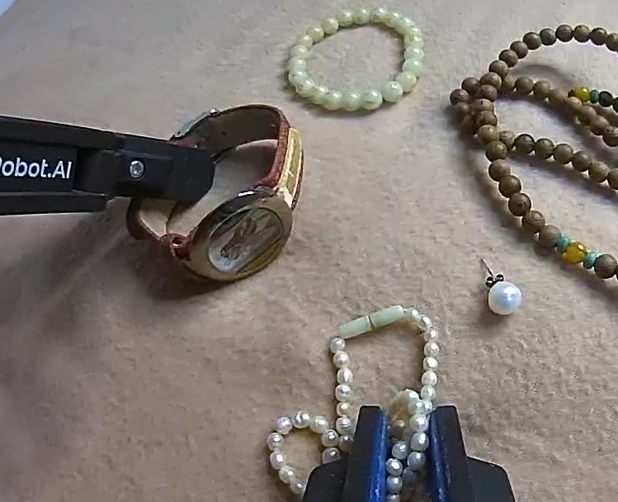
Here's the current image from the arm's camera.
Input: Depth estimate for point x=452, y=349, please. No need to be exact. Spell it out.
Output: thirteen centimetres
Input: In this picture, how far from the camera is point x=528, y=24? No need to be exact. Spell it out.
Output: eighteen centimetres
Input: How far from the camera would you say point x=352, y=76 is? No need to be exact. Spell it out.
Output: nineteen centimetres
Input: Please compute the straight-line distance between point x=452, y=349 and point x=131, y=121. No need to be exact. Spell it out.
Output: seventeen centimetres
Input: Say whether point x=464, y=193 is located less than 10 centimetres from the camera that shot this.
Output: no
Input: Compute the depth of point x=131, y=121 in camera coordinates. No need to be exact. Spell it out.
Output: twenty-one centimetres
